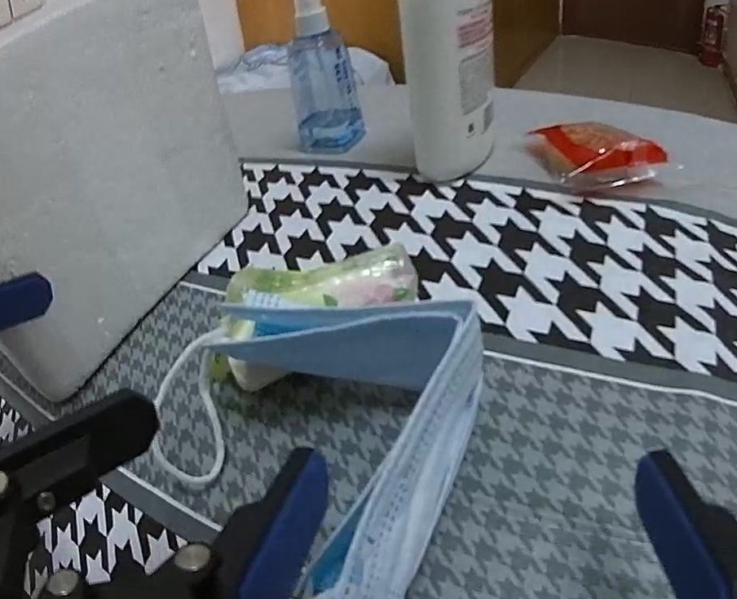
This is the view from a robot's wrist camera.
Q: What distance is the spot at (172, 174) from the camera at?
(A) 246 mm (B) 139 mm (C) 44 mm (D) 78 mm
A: A
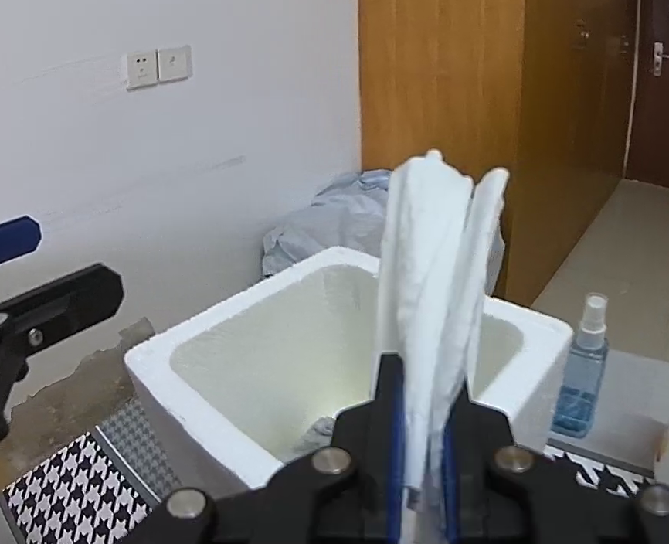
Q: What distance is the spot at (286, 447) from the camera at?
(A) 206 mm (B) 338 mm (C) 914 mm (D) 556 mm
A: B
